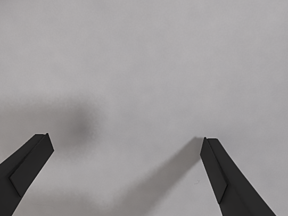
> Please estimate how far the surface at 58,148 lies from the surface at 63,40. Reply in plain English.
Between the surface at 58,148 and the surface at 63,40, the distance is 7.1 cm.
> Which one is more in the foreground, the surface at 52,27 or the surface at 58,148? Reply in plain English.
Between the surface at 52,27 and the surface at 58,148, the one that comes first in depth is the surface at 52,27.
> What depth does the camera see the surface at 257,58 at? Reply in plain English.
Seen from the camera, the surface at 257,58 lies at a depth of 8.3 cm.
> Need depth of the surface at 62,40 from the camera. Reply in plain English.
The image puts the surface at 62,40 at a depth of 8.9 cm.
